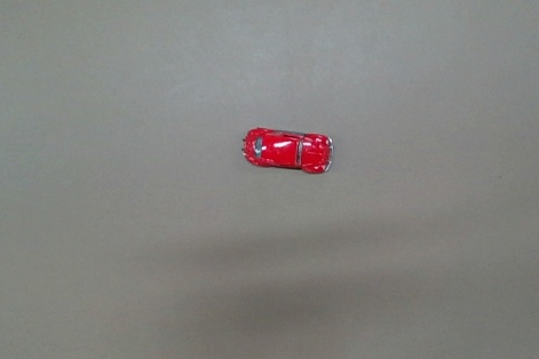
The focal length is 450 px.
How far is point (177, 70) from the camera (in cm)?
54.6
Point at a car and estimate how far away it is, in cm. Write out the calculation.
Pixel: (267, 145)
Opposite edges: (243, 145), (332, 155)
Size in pixels = √((332 - 243)² + (155 - 145)²) = 90 px
Real size ≈ 10.8 cm
Depth = focal length · real size / size in pixels = 450 · 10.8 / 90 = 54.0 cm
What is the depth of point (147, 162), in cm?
56.5
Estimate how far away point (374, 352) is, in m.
0.606
